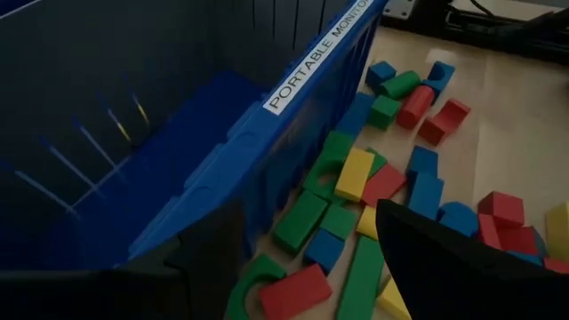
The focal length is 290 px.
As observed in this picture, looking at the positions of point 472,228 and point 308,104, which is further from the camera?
point 472,228

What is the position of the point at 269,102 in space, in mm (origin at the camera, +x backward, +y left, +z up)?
(-136, 8, 28)

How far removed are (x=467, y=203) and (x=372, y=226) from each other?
130mm

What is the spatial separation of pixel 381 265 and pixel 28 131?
1.075 feet

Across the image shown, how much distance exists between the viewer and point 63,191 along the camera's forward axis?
28.2 centimetres

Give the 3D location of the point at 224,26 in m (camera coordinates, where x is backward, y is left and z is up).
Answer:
(-0.398, 0.086, 0.189)

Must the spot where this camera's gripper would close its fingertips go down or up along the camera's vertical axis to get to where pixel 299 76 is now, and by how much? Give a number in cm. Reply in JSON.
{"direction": "up", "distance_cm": 6.3}

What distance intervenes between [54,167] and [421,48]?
545 mm

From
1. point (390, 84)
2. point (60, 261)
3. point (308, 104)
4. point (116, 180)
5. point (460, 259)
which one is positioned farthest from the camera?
point (390, 84)

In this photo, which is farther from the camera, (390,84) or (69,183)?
(390,84)

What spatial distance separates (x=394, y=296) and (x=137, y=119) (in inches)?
12.83

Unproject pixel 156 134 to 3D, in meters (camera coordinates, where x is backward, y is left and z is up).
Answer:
(-0.373, 0.169, 0.036)

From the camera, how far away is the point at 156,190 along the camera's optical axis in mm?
332

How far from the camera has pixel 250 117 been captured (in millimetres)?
131

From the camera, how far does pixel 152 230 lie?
0.327ft

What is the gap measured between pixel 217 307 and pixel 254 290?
0.660 ft

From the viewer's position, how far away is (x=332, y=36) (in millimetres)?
169

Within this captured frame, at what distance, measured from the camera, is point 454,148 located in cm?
37.3

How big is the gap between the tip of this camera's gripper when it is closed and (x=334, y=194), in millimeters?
209

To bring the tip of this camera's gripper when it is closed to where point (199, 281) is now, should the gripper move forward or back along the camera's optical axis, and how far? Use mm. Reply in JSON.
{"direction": "back", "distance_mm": 45}

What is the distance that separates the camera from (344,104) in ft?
1.168

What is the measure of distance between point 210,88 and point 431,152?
316 millimetres

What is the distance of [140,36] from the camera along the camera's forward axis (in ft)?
0.943

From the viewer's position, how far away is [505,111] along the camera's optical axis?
16.05 inches

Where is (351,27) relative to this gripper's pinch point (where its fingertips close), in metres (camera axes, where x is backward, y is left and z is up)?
(-0.068, -0.030, 0.103)

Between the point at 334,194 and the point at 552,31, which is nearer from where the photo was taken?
the point at 334,194

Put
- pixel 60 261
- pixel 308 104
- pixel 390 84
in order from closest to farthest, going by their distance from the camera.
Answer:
1. pixel 308 104
2. pixel 60 261
3. pixel 390 84
